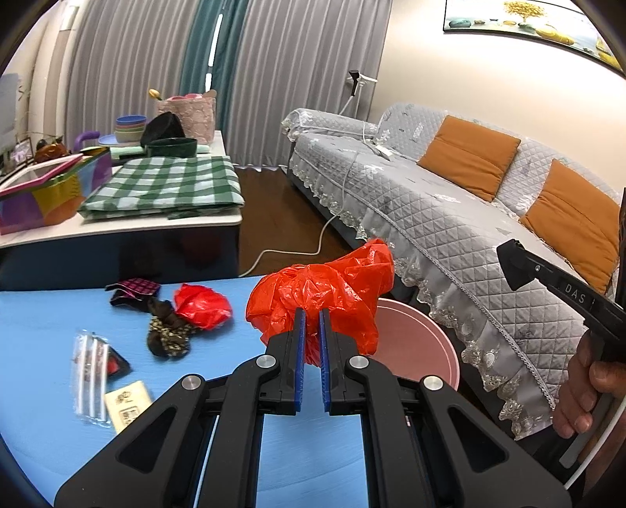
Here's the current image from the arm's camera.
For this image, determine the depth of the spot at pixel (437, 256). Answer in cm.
60.5 cm
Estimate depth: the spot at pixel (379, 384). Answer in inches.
2.6 in
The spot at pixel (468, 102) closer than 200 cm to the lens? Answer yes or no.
Yes
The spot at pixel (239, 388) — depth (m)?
0.062 m
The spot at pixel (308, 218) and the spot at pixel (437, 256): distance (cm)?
84.0 cm
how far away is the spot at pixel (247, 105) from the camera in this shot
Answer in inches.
67.5 in
